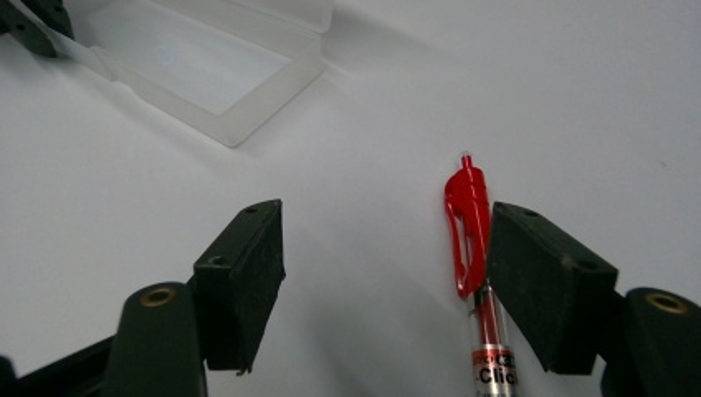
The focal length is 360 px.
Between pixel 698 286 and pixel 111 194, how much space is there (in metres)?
0.223

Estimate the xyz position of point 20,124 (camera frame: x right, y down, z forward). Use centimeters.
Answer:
(-16.5, -3.7, 17.9)

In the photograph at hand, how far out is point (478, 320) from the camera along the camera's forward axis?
0.112 meters

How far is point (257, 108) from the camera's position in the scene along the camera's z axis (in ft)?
0.536

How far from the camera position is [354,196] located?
0.480 ft

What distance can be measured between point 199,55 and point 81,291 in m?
0.141

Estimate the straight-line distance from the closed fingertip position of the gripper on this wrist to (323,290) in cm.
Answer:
3.3

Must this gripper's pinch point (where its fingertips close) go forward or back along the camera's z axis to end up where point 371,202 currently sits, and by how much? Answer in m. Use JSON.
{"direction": "forward", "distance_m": 0.032}

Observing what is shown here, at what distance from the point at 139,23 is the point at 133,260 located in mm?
174

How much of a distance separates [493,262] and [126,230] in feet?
0.442

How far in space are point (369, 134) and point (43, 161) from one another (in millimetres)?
151

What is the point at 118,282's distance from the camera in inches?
5.08

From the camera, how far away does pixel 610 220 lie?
0.443 ft

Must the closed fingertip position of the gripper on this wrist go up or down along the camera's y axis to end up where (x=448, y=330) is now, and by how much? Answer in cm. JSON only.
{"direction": "down", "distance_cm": 3.6}

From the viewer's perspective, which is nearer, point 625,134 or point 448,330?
point 448,330

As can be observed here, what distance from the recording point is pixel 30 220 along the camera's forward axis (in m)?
0.146

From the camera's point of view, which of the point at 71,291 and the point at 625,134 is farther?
the point at 625,134

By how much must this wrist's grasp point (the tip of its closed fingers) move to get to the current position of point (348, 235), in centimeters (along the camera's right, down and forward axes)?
(-1.0, 0.8, 2.4)

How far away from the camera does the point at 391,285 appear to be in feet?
0.408

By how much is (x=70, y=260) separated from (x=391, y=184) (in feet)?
0.416

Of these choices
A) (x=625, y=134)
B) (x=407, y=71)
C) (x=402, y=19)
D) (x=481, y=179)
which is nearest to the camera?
(x=481, y=179)

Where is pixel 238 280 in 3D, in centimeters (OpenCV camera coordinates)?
(-2.1, 1.5, 6.8)

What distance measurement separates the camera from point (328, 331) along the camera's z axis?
4.59 inches

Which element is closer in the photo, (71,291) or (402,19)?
(71,291)

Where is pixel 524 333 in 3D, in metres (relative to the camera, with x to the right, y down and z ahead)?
(0.039, 0.030, 0.080)

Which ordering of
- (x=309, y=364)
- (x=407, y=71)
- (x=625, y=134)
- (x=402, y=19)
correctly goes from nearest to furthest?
(x=309, y=364)
(x=625, y=134)
(x=407, y=71)
(x=402, y=19)

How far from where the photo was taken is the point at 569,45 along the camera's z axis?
0.649 ft
